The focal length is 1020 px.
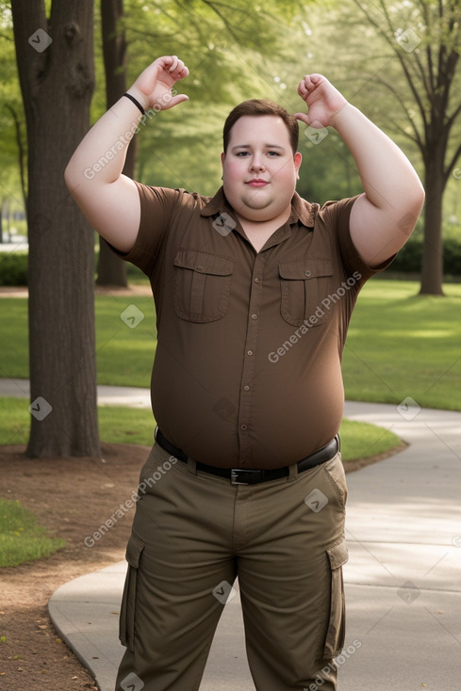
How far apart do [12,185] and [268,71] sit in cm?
3427

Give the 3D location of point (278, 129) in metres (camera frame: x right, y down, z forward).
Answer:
(0.13, -0.60, 2.84)

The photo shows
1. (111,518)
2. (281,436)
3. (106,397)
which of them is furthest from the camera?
(106,397)

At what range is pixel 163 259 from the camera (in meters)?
2.88

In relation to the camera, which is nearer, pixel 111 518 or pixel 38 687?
pixel 38 687

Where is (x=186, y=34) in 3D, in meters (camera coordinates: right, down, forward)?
(-0.95, -6.71, 21.88)

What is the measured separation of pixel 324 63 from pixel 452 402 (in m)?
25.0

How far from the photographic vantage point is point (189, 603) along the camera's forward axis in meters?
2.81

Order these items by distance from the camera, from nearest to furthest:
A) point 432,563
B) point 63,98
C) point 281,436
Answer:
1. point 281,436
2. point 432,563
3. point 63,98

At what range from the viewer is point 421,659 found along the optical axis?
4.21 metres

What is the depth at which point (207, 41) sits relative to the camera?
18859 mm

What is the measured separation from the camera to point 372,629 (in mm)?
4570

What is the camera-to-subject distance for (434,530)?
20.8 ft

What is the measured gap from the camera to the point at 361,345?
18734mm

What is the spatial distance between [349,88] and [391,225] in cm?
3298

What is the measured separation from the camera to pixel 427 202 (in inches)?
1192

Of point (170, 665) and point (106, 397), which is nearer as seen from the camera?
point (170, 665)

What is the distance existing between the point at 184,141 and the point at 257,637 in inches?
1403

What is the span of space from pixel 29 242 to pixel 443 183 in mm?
24965

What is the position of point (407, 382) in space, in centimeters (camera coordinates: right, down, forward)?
(241, 51, 1380)

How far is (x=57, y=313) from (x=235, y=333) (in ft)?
18.1

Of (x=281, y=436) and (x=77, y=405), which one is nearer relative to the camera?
(x=281, y=436)

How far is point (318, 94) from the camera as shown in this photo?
9.34ft
